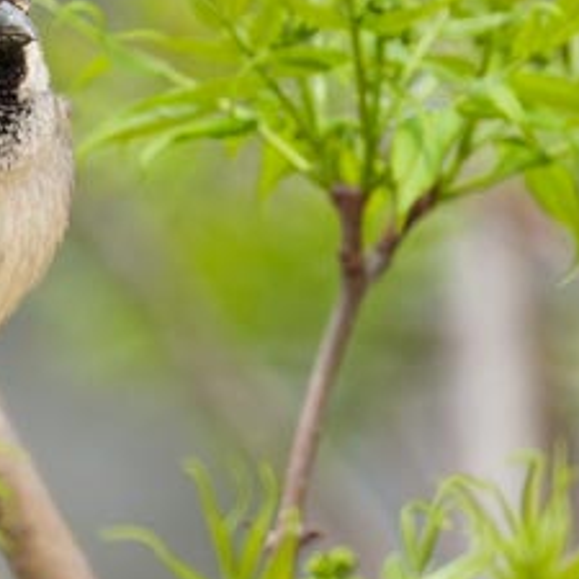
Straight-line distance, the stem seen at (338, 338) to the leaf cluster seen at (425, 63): 6.1 centimetres.
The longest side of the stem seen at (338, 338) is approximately 7.4 centimetres.
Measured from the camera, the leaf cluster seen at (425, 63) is 67.6 centimetres away.
